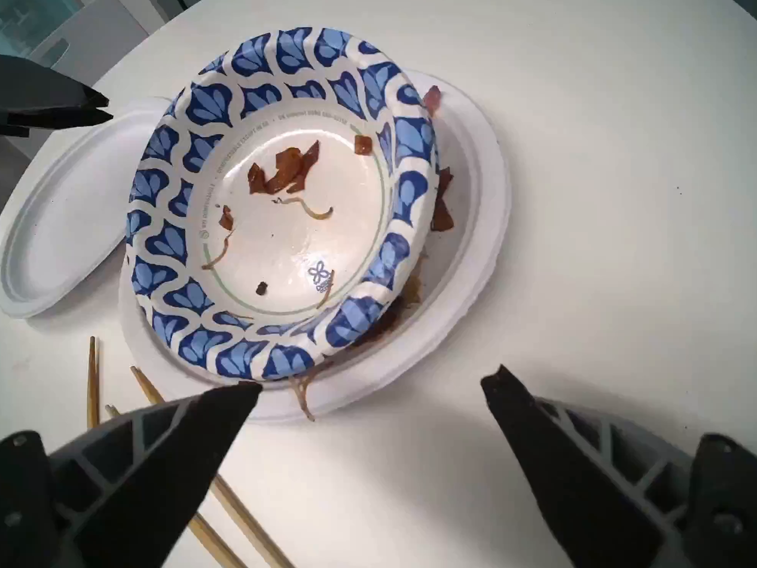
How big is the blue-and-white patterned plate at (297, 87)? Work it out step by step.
Actual span ≈ 17.1 cm
Edges: (205, 369), (357, 38)
Apparent span = sqrt((357 - 205)^2 + (369 - 38)^2) = 364 px
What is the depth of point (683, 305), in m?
0.16
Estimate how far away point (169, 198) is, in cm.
21.8
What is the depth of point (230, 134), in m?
0.23
